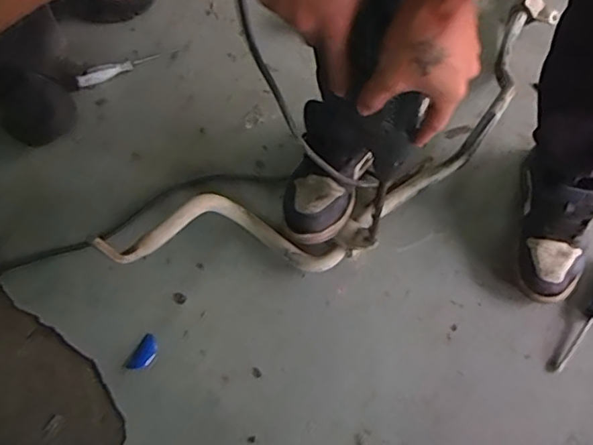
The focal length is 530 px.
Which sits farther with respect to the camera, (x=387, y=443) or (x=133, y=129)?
(x=133, y=129)

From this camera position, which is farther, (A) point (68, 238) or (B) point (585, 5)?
(A) point (68, 238)

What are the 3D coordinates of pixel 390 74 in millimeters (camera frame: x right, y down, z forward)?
(74, -117, 418)

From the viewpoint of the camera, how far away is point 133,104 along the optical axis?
969 millimetres

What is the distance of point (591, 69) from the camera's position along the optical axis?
2.028 feet

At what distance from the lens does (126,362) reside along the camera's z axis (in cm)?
76.7

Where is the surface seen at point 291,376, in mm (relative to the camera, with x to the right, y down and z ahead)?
(-7, 220, 758)

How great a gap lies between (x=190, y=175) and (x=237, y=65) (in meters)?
0.24

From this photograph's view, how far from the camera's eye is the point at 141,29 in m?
1.04

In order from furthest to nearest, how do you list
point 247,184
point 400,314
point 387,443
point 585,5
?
point 247,184 > point 400,314 > point 387,443 > point 585,5

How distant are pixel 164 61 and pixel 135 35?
89 mm

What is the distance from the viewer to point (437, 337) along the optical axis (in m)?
0.78

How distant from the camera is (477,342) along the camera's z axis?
77.4 cm

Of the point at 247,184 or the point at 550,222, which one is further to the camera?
the point at 247,184

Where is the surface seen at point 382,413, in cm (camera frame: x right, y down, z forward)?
(12.0, 26.8, 74.4)

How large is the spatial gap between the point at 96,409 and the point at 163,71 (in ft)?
1.98

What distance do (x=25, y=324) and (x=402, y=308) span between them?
0.56m

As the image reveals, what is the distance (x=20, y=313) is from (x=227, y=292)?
310 millimetres

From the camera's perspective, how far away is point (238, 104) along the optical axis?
96.0 cm

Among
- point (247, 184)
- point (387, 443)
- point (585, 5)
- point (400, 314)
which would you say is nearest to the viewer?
point (585, 5)

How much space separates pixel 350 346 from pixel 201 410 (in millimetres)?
230

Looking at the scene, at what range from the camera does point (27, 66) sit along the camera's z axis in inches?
33.32

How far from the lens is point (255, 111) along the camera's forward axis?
0.95 metres
